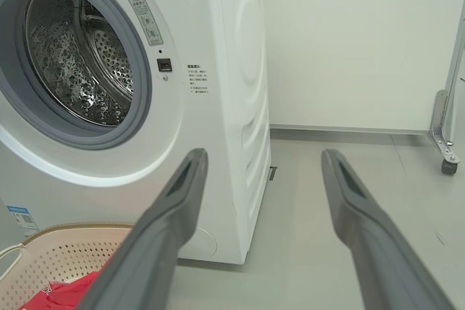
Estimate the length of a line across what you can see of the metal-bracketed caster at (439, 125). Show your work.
Physical size ~ 26.6 cm
Opposite edges: (435, 98), (448, 174)
Size in pixels = sqrt((448 - 435)**2 + (174 - 98)**2) = 77 px
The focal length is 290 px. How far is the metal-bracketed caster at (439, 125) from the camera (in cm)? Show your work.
Distance = focal length * physical size / size in pixels = 290 * 26.6 / 77 = 100.2 cm
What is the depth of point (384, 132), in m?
1.084
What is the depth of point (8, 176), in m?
0.652
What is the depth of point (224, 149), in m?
0.509
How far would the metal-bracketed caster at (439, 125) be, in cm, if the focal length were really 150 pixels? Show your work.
Distance = focal length * physical size / size in pixels = 150 * 26.6 / 77 = 51.8 cm
